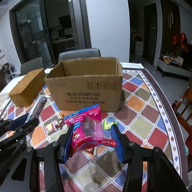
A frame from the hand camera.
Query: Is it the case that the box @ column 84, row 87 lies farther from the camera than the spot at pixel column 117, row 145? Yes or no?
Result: Yes.
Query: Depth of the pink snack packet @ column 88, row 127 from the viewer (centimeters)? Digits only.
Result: 11.0
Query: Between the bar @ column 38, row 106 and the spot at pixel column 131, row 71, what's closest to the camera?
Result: bar @ column 38, row 106
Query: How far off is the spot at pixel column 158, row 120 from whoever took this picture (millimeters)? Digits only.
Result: 270
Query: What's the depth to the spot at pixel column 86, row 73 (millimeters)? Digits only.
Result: 379
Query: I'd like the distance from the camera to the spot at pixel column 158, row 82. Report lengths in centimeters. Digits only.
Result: 168.0
